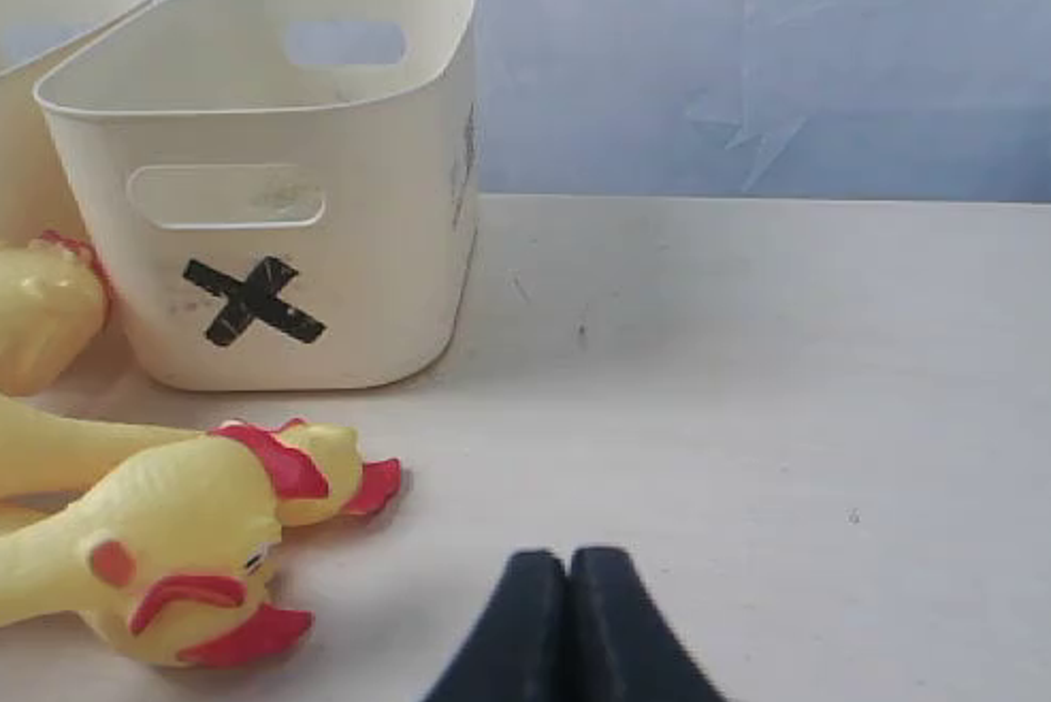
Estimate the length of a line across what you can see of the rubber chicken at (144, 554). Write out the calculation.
Real span ≈ 6.7 cm
Edges: (144, 449), (144, 660)
Apparent span = 660 - 449 = 211 px
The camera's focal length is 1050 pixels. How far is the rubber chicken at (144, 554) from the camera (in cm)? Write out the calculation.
Depth = focal length · real span / apparent span = 1050 · 6.7 / 211 = 33.3 cm
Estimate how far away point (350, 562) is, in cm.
40.3
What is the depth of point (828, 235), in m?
0.639
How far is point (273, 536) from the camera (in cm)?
34.6
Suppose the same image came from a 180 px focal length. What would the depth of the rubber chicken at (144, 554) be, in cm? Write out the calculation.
Depth = focal length · real span / apparent span = 180 · 6.7 / 211 = 5.7 cm
